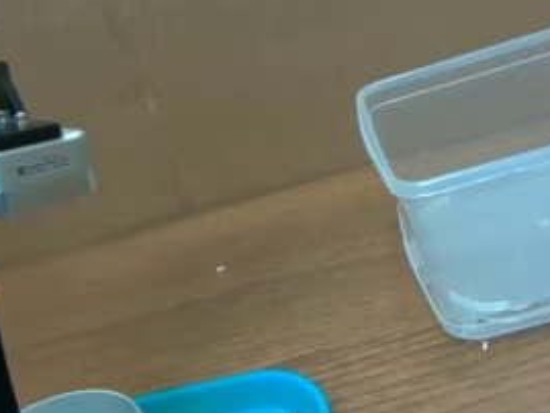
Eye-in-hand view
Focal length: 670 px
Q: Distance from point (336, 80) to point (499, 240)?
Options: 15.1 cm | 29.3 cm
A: 29.3 cm
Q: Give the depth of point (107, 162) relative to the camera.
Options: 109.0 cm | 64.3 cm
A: 64.3 cm
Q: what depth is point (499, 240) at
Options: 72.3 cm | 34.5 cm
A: 34.5 cm
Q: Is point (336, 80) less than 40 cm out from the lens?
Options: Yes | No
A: No
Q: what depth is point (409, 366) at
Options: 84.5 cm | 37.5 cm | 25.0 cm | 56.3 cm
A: 37.5 cm
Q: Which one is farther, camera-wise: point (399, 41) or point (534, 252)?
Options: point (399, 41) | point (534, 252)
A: point (399, 41)
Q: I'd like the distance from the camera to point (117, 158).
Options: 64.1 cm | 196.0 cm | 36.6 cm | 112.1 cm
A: 64.1 cm
